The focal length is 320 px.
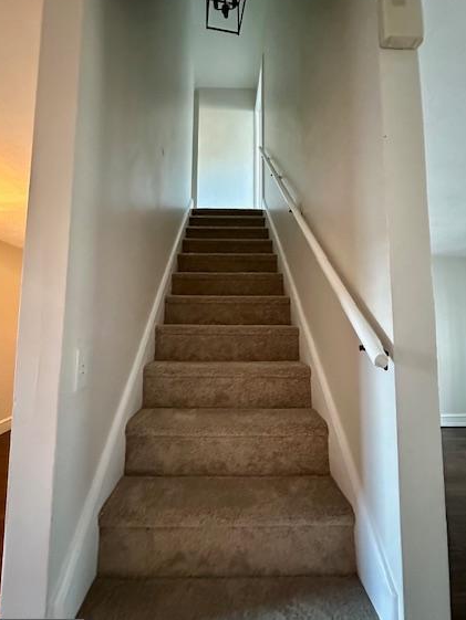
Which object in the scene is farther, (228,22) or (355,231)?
(228,22)

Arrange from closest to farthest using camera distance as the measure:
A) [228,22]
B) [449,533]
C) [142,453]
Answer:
[142,453]
[449,533]
[228,22]

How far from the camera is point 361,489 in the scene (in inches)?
40.9

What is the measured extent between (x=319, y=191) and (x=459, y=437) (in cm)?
342

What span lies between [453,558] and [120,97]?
2355 millimetres

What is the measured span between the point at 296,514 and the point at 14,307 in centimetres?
416

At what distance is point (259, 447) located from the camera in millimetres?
1328

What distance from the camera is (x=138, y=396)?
1555 mm

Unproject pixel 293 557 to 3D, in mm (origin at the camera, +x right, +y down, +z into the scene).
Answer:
(196, 797, 1055)

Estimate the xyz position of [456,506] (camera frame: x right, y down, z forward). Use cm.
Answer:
(133, 117, 193)

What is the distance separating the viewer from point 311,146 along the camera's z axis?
1645mm

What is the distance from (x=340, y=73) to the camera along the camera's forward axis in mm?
1204

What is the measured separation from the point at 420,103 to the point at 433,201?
202 centimetres

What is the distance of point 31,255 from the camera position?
86 centimetres

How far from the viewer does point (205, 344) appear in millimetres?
1875

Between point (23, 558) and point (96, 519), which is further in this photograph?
point (96, 519)

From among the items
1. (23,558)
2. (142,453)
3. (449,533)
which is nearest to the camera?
(23,558)

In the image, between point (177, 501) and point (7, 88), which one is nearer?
point (177, 501)

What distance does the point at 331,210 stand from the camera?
4.38 feet

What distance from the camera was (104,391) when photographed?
1176mm

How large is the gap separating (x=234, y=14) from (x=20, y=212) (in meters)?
3.06

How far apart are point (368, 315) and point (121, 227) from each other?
1.01 meters

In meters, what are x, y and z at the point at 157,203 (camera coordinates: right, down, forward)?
(-0.49, -0.69, 2.07)
